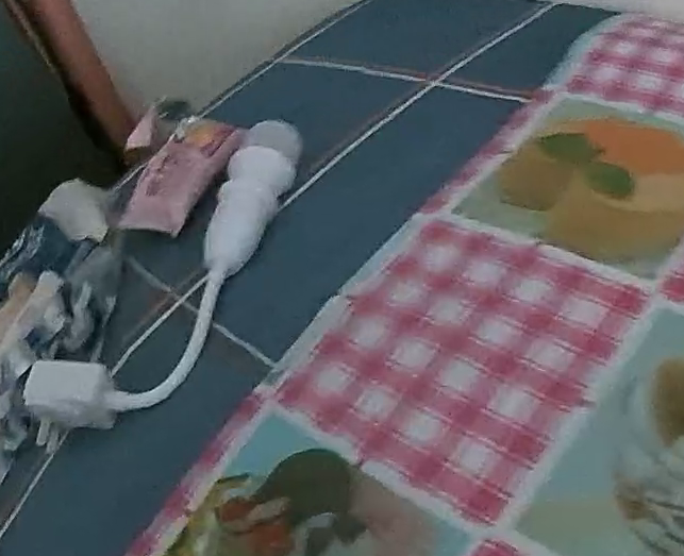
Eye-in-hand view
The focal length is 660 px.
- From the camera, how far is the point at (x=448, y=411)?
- 25.0 centimeters, roughly.
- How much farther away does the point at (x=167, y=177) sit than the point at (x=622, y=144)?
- Estimated 9.5 centimeters.
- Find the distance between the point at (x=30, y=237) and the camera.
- Its depth is about 44.4 centimeters.
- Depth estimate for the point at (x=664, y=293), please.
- Approximately 25.1 centimeters.
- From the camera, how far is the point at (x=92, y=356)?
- It's 36.3 centimeters away.
